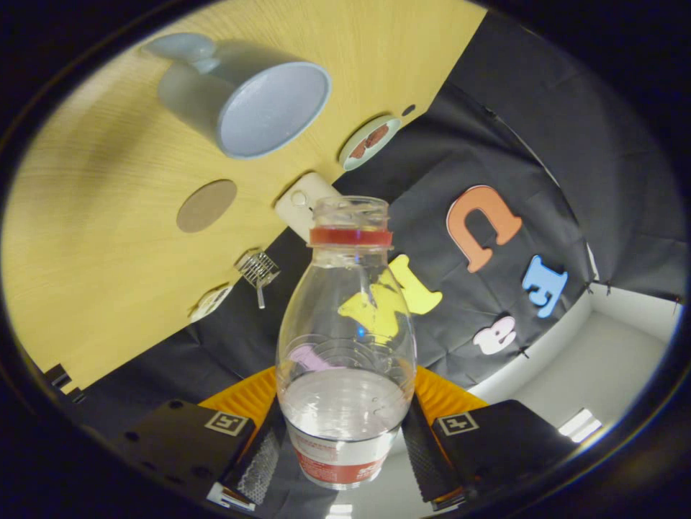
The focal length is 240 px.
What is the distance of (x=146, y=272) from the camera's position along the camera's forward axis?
265 millimetres

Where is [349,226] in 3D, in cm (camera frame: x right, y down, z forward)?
(0.2, -1.4, 8.9)

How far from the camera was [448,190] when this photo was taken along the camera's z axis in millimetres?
753

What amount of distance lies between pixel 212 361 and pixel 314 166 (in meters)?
1.160

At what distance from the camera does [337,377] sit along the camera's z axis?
0.249ft

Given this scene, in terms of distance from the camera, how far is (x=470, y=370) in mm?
999

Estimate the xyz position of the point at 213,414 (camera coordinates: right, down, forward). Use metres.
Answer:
(-0.050, 0.066, 0.059)

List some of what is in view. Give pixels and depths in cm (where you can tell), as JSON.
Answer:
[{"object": "bottle", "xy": [346, 339], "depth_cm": 7.9}, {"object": "cup", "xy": [251, 96]}]

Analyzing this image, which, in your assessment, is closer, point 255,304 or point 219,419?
point 219,419

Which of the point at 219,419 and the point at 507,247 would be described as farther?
the point at 507,247

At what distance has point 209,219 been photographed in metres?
0.316

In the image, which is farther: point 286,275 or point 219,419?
point 286,275

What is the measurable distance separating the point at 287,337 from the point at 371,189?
752 mm

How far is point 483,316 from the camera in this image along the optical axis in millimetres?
900

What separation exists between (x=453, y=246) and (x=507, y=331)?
625 mm

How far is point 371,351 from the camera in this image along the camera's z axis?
78 millimetres

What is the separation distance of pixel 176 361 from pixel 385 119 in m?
1.358

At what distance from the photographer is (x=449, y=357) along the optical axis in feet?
3.181
